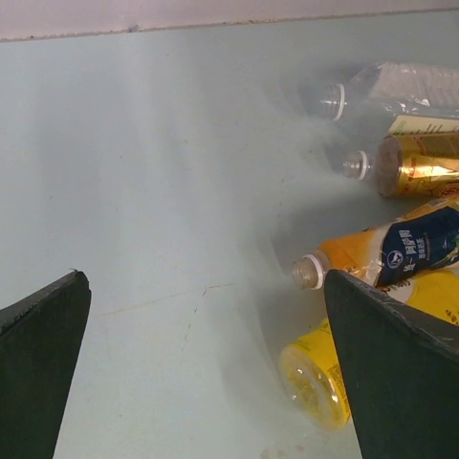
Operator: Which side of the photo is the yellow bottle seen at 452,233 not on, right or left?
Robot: left
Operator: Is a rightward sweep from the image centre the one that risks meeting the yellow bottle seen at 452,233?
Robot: yes
